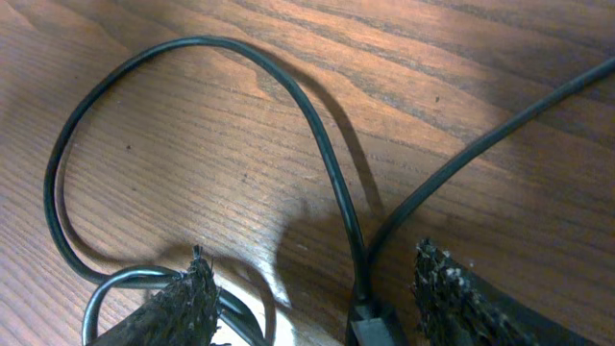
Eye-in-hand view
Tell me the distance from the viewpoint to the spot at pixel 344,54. roughly 13.6 cm
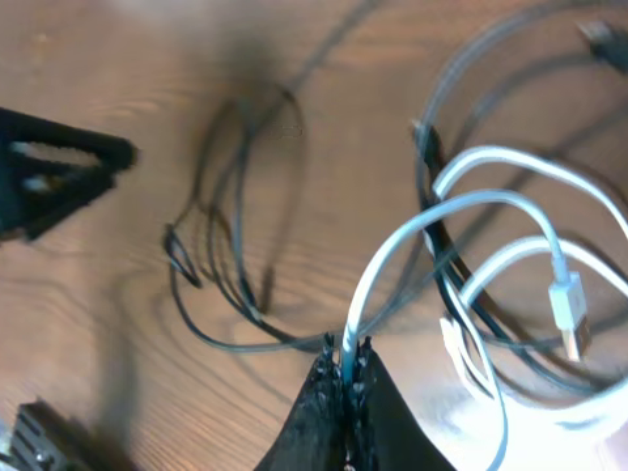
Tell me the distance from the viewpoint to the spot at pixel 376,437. roughly 6.1 cm
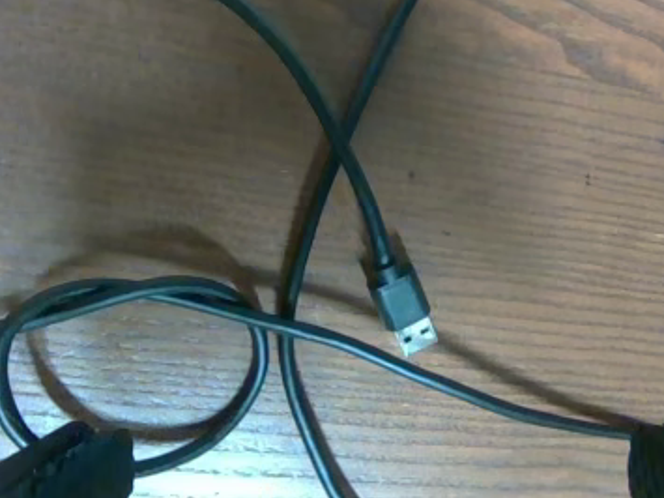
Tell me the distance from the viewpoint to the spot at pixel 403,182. roughly 19.6 cm
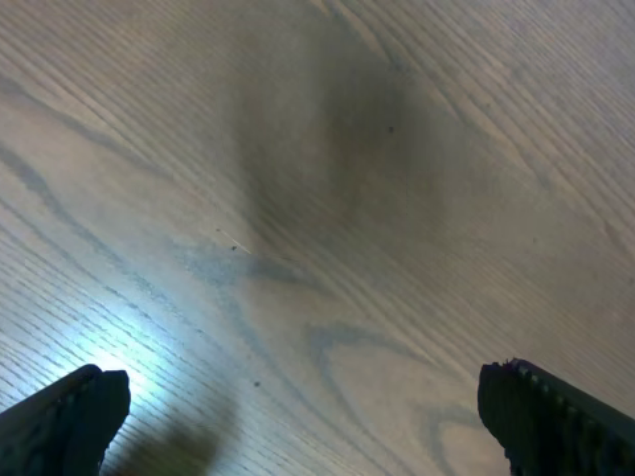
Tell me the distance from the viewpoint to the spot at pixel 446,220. roughly 34.8 cm
